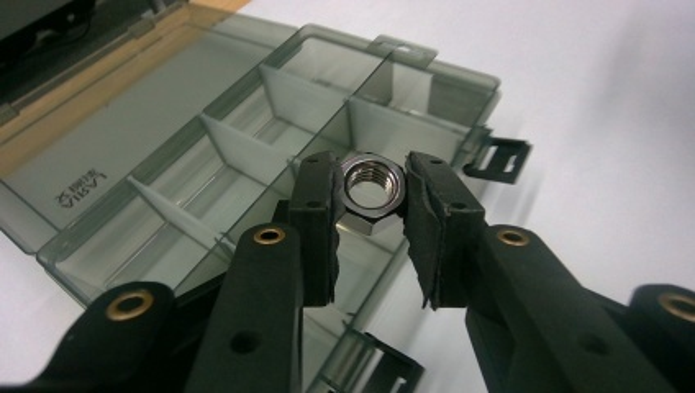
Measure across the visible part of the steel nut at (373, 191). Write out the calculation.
True size ≈ 2.2 cm
Opposite edges: (372, 233), (374, 154)
Size in the image = √((374 − 372)² + (233 − 154)²) = 79 px
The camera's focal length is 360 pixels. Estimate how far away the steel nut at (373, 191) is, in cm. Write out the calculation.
Depth = focal length × true size / size in the image = 360 × 2.2 / 79 = 10.0 cm
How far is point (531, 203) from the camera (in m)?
0.193
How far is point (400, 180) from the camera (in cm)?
9.9
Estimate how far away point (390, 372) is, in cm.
12.7
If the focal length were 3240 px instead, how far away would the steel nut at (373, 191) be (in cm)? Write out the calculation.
Depth = focal length × true size / size in the image = 3240 × 2.2 / 79 = 90.2 cm
